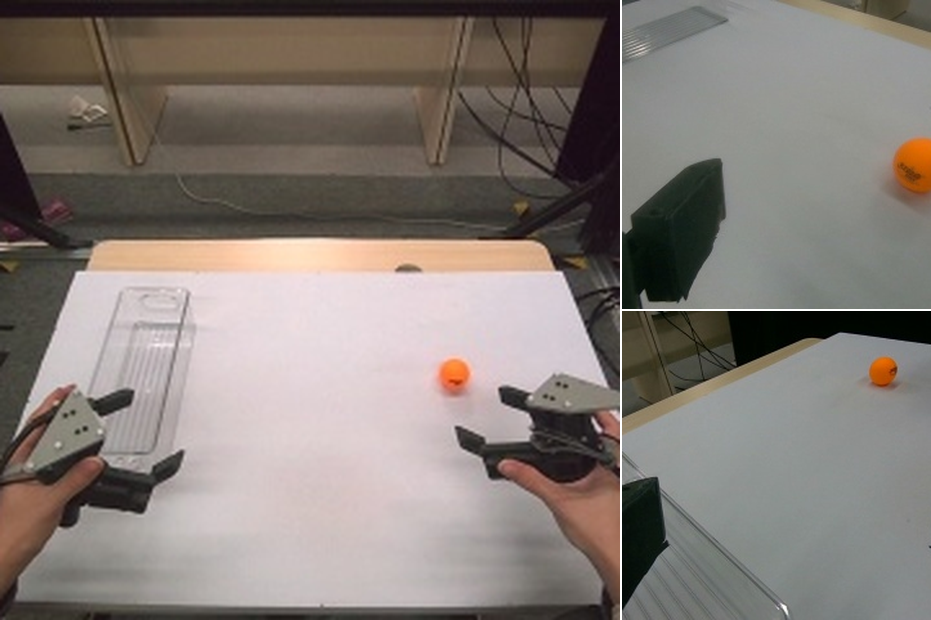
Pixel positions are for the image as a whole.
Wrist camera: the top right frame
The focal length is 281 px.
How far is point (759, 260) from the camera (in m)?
0.187
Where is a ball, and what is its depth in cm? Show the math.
Pixel: (920, 165)
Opposite edges: (909, 189), (928, 138)
Apparent span = √((928 - 909)² + (189 - 138)²) = 54 px
True span ≈ 4.1 cm
Distance from the camera = focal length · true span / apparent span = 281 · 4.1 / 54 = 21.3 cm
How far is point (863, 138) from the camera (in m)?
0.263
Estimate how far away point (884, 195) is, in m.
0.219
